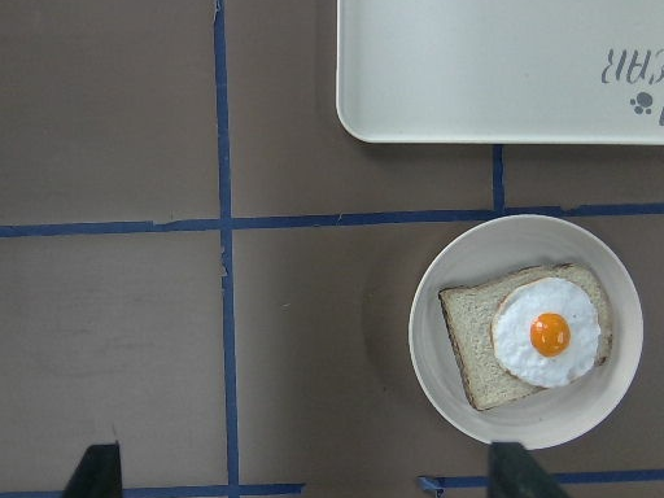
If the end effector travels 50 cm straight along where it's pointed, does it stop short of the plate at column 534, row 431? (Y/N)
N.
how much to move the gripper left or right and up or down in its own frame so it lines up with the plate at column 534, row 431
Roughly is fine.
23 cm to the right, then 14 cm down.
